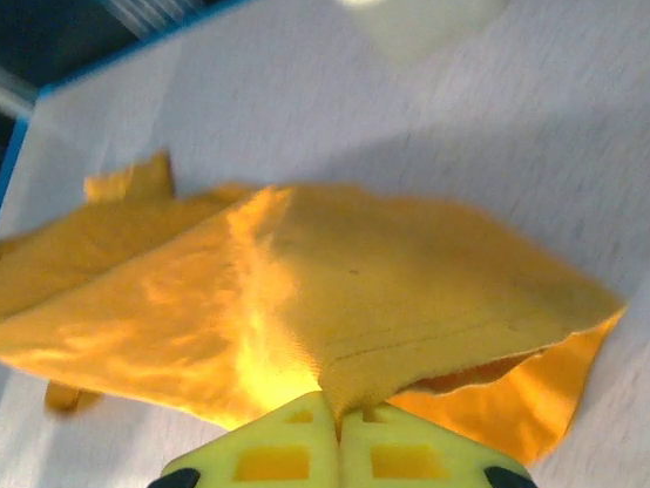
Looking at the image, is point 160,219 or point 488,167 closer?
point 488,167

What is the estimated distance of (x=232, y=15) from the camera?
0.564 meters

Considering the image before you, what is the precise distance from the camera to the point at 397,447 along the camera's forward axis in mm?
70

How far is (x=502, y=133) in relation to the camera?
0.331 m

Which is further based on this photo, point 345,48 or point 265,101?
point 265,101

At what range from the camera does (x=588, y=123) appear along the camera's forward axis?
30.2 centimetres

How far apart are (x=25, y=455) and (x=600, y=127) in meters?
0.620

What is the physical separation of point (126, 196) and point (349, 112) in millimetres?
286

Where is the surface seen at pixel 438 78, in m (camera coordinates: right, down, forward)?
(0.093, -0.137, 0.376)

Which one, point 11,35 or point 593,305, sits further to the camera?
point 11,35

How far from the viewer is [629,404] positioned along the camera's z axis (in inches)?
9.53

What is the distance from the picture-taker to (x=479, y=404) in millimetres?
277

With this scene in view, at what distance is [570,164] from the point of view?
299 mm

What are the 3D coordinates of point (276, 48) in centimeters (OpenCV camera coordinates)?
(-5.3, -21.2, 49.9)

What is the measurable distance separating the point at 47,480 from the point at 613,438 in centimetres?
50.5

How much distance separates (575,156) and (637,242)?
0.069m

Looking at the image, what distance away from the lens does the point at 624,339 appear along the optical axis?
0.829 ft

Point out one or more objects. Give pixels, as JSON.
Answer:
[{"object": "cloth", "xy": [426, 302]}]
